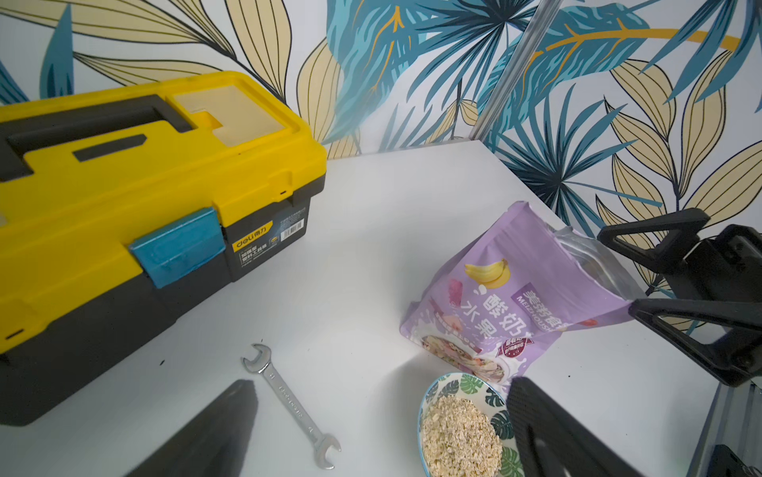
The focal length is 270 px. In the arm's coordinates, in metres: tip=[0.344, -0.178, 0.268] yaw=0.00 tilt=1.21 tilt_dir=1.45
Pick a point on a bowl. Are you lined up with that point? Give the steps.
Bowl: pixel (461, 384)
Going straight down, the gripper lands at: (311, 454)
Offset right in the picture ≈ 0.164 m
Offset up in the picture ≈ 0.063 m
Picture right, in the arm's axes = (cos(yaw), sin(yaw)) = (cos(0.00), sin(0.00)) = (1.000, 0.000)
Picture up, in the arm's axes = (-sin(yaw), cos(yaw)) = (0.000, 1.000)
Move = offset right · picture right + offset up · picture up = 0.164 · (1.000, 0.000) + 0.063 · (0.000, 1.000) = (0.164, 0.063) m
Target = tip + move = (0.344, -0.178) + (0.164, 0.063) = (0.508, -0.115) m
Length of the move = √(0.164² + 0.063²) = 0.176 m
Lined up (within 0.02 m)? 0.176 ≥ 0.02, so no
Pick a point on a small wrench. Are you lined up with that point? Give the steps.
Small wrench: pixel (260, 366)
Going straight down, the gripper lands at: (311, 454)
Offset right in the picture ≈ -0.071 m
Offset up in the picture ≈ 0.075 m
Picture right, in the arm's axes = (cos(yaw), sin(yaw)) = (cos(0.00), sin(0.00)) = (1.000, 0.000)
Picture up, in the arm's axes = (-sin(yaw), cos(yaw)) = (0.000, 1.000)
Move = offset right · picture right + offset up · picture up = -0.071 · (1.000, 0.000) + 0.075 · (0.000, 1.000) = (-0.071, 0.075) m
Target = tip + move = (0.344, -0.178) + (-0.071, 0.075) = (0.273, -0.103) m
Length of the move = √((-0.071)² + 0.075²) = 0.103 m
Lined up (within 0.02 m)? 0.103 ≥ 0.02, so no
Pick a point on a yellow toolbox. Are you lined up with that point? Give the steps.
Yellow toolbox: pixel (160, 183)
Going straight down, the gripper lands at: (311, 454)
Offset right in the picture ≈ -0.159 m
Offset up in the picture ≈ 0.146 m
Picture right, in the arm's axes = (cos(yaw), sin(yaw)) = (cos(0.00), sin(0.00)) = (1.000, 0.000)
Picture up, in the arm's axes = (-sin(yaw), cos(yaw)) = (0.000, 1.000)
Move = offset right · picture right + offset up · picture up = -0.159 · (1.000, 0.000) + 0.146 · (0.000, 1.000) = (-0.159, 0.146) m
Target = tip + move = (0.344, -0.178) + (-0.159, 0.146) = (0.185, -0.032) m
Length of the move = √((-0.159)² + 0.146²) = 0.216 m
Lined up (within 0.02 m)? 0.216 ≥ 0.02, so no
